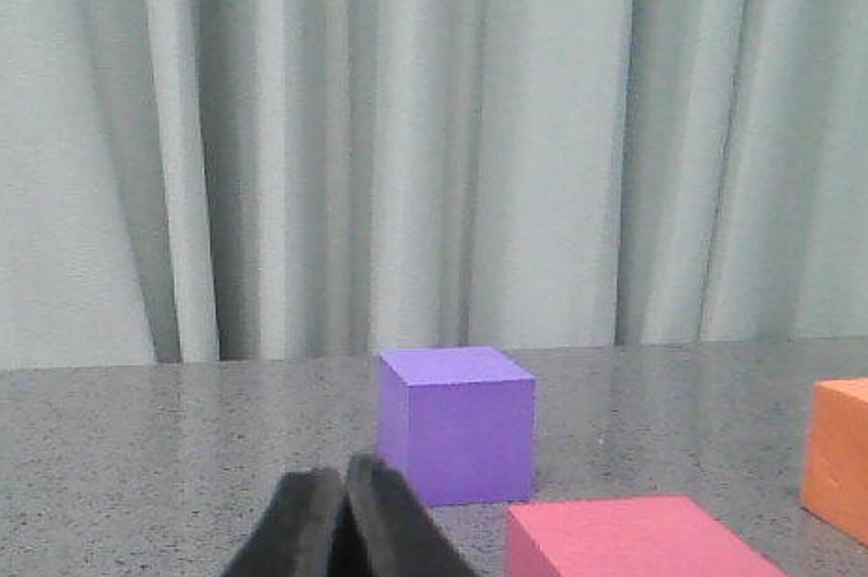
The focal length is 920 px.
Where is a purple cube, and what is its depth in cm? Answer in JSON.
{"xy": [456, 405], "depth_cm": 41.6}
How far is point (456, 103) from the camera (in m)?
0.691
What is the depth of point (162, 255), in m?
0.675
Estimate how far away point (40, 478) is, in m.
0.462
